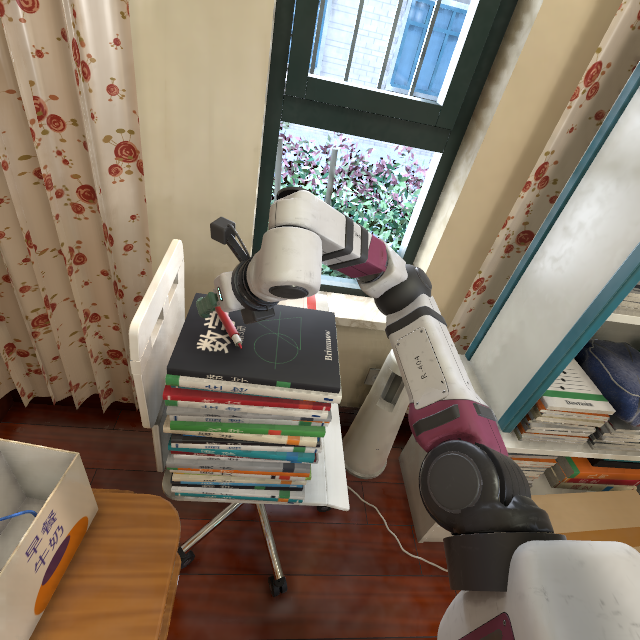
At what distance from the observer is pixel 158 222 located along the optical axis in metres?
1.016

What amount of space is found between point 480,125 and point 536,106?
0.120 meters

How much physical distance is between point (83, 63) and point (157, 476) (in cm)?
116.4

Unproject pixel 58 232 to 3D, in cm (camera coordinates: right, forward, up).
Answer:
(-59.7, 88.4, 20.0)

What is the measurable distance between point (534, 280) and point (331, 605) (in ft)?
3.451

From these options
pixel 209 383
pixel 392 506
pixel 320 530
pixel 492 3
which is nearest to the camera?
pixel 209 383

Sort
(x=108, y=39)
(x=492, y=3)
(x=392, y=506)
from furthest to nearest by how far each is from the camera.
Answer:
(x=392, y=506) → (x=492, y=3) → (x=108, y=39)

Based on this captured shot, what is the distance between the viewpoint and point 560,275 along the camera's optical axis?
0.848 meters

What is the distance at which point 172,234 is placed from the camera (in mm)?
1039

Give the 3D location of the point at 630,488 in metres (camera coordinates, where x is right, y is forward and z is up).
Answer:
(0.940, 1.173, -0.510)

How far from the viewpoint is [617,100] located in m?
0.749

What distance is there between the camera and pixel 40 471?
0.685m

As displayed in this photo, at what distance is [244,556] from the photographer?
1.169 meters

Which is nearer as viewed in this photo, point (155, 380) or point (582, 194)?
point (155, 380)

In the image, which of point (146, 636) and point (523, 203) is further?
point (523, 203)

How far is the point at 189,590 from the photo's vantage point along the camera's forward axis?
1.079m

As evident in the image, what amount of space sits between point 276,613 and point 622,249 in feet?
3.993

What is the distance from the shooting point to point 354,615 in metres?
1.109

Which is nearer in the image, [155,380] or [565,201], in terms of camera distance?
[155,380]

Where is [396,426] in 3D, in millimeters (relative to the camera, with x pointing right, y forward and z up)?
(257, 1301, -357)

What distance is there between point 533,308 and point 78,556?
1.068m

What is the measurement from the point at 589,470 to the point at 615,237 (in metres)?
0.733

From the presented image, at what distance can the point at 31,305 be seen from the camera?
1.061m
